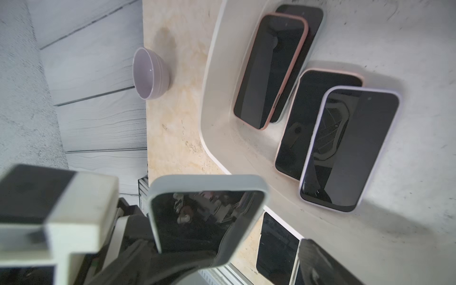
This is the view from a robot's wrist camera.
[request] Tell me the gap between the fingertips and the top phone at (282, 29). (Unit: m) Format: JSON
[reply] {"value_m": 0.254}
